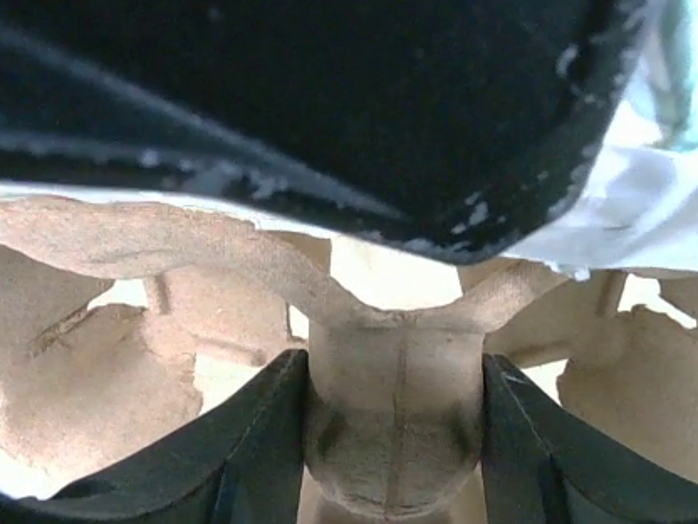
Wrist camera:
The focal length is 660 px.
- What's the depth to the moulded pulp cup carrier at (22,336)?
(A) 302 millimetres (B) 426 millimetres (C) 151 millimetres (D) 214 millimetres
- (C) 151 millimetres
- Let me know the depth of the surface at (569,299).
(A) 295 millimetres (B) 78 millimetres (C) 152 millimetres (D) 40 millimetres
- (C) 152 millimetres
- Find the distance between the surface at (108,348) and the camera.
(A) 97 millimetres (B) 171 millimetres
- (B) 171 millimetres
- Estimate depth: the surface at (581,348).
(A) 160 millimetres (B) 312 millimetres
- (A) 160 millimetres
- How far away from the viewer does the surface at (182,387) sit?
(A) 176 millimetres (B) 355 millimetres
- (A) 176 millimetres
